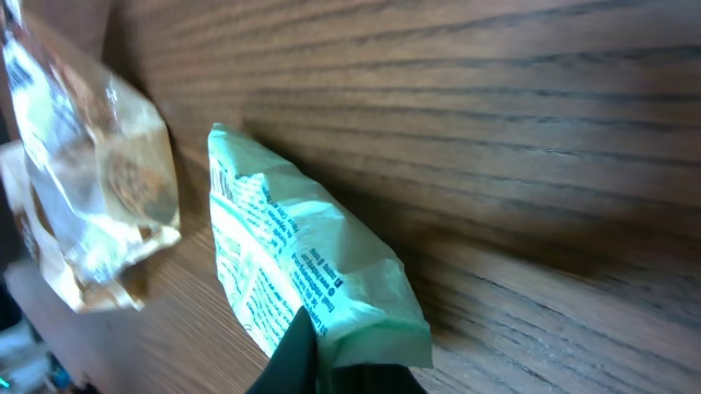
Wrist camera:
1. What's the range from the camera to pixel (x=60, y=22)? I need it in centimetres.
Approximately 24.8 centimeters.
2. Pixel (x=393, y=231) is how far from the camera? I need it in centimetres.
12.3 centimeters from the camera.
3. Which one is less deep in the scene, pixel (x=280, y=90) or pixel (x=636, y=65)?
Pixel (x=636, y=65) is closest.
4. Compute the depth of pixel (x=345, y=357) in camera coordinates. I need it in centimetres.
About 7.4 centimeters from the camera.
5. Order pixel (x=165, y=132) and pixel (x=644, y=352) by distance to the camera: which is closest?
It looks like pixel (x=644, y=352) is nearer.
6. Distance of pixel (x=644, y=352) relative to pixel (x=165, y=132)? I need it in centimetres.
Estimated: 21.7 centimeters.
